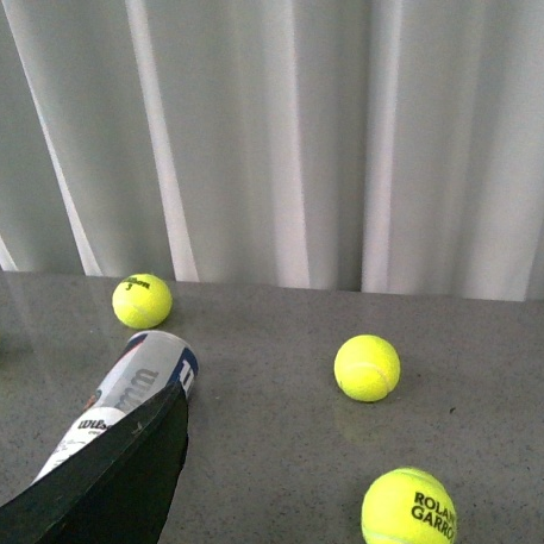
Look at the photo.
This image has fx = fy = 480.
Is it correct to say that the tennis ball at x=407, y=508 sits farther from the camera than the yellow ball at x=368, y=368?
No
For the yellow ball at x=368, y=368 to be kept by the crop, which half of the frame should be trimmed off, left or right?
Left
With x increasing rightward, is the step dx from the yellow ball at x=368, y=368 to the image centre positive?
No
